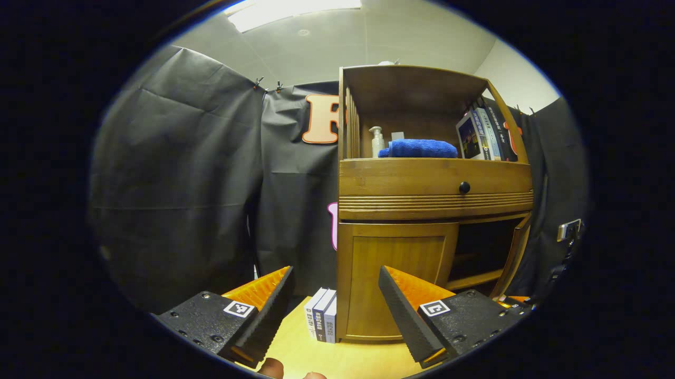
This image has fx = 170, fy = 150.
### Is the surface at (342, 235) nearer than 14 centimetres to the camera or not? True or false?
false

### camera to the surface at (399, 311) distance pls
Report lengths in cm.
It's roughly 7.7 centimetres from the lens.

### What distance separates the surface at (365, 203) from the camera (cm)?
About 34.5 centimetres.

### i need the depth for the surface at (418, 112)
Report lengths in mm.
Roughly 676 millimetres from the viewpoint.

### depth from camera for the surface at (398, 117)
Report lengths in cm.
Approximately 71.4 centimetres.

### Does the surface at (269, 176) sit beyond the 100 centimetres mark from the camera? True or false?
false

